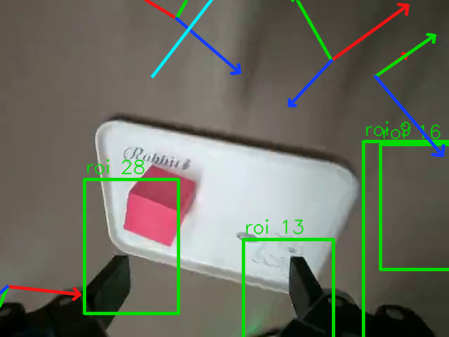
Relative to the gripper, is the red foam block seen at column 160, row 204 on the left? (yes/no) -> Yes.
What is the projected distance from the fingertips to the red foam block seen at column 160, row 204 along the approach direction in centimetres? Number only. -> 13.5
